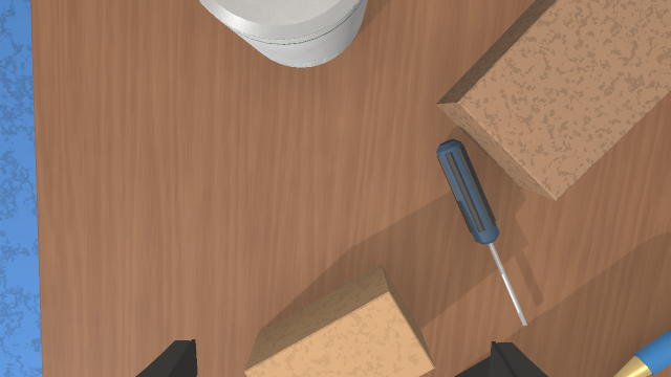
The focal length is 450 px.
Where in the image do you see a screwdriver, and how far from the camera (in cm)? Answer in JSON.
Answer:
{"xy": [473, 203], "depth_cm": 26.4}

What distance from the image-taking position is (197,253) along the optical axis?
28.7cm

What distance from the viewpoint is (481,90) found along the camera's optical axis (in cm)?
21.9

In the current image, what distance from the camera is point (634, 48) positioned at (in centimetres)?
21.5

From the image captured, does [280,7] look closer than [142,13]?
Yes

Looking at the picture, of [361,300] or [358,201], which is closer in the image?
[361,300]

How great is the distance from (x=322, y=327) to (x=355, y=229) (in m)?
0.065

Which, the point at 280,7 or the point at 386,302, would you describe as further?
the point at 386,302

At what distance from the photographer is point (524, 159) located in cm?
22.4

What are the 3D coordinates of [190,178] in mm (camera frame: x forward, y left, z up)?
(279, 90, 6)

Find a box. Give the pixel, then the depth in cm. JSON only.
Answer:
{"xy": [564, 87], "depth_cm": 21.8}

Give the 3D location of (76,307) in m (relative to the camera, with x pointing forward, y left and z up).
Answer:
(0.293, 0.170, -0.078)

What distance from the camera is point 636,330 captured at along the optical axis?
29.4cm

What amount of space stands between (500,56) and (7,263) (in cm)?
114.7

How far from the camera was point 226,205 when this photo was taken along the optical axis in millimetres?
281

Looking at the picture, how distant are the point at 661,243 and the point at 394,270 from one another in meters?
0.170

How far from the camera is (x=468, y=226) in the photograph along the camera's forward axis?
0.273 metres

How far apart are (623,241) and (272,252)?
0.223 m

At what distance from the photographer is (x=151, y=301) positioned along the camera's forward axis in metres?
0.292
